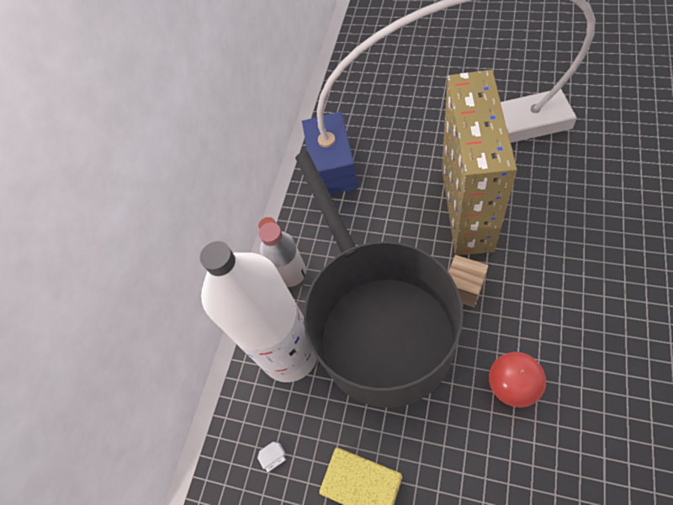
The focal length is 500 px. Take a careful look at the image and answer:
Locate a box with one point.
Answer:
[476,162]

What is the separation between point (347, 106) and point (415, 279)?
0.40 metres

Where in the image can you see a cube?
(468, 279)

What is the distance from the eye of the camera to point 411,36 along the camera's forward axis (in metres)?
1.03

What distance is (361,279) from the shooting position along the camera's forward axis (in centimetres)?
76.0

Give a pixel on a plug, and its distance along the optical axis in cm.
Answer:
(272, 456), 67.0 cm

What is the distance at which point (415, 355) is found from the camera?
71.4 centimetres

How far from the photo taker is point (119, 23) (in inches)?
35.36

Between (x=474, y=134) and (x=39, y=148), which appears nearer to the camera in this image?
(x=474, y=134)

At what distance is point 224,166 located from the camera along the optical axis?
1.36m

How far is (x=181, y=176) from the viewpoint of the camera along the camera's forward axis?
116.0 centimetres

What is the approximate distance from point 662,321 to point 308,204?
0.56m

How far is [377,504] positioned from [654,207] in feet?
1.96

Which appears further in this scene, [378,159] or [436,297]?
[378,159]

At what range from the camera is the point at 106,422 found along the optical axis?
40.10 inches

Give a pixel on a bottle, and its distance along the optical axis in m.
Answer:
[256, 310], 0.518 m

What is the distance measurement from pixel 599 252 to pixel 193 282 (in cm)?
92.7

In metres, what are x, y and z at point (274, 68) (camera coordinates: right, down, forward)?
(-0.196, -0.581, 1.593)

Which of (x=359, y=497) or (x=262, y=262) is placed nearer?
(x=262, y=262)

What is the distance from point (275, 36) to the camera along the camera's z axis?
1566 millimetres

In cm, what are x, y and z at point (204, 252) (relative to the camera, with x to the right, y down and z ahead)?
(-12.5, 0.0, 47.9)
